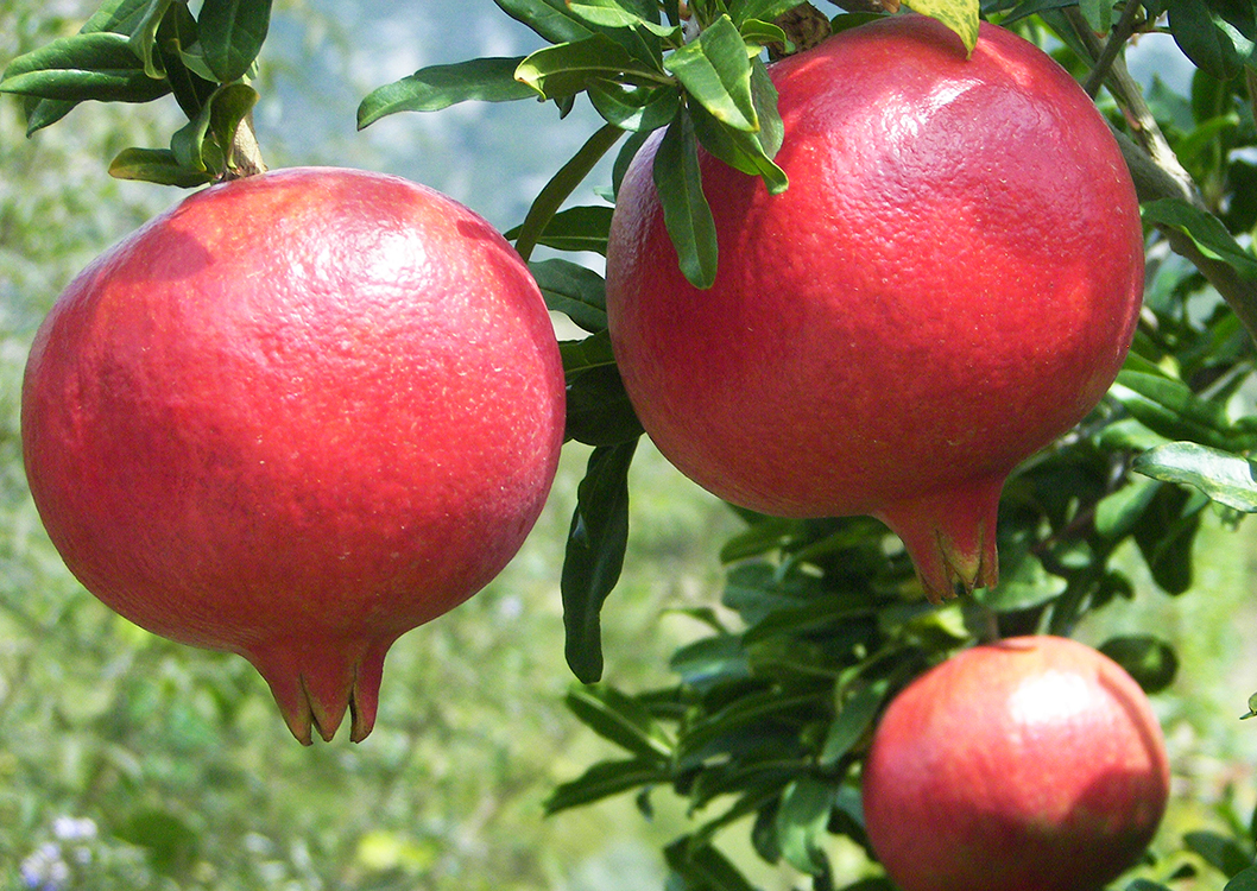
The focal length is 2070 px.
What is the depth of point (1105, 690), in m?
0.49
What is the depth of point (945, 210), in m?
0.33
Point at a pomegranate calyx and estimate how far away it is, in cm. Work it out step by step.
Pixel: (324, 687)
Opposite edges: (244, 655), (378, 695)
Span in pixels = √((378 - 244)² + (695 - 655)²) = 140 px
Real span ≈ 2.4 cm
Depth = focal length × real span / span in pixels = 2070 × 2.4 / 140 = 35.5 cm
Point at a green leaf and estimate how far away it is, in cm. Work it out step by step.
Pixel: (594, 553)
Opposite edges: (578, 676), (614, 444)
Span in pixels = √((614 - 578)² + (676 - 444)²) = 235 px
Real span ≈ 4.8 cm
Depth = focal length × real span / span in pixels = 2070 × 4.8 / 235 = 42.3 cm
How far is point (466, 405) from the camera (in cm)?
32.9
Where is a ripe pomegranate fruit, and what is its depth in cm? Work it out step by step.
Pixel: (889, 291)
Opposite edges: (702, 482), (1080, 90)
Span in pixels = √((1080 - 702)² + (482 - 90)²) = 545 px
Real span ≈ 9.0 cm
Depth = focal length × real span / span in pixels = 2070 × 9.0 / 545 = 34.2 cm
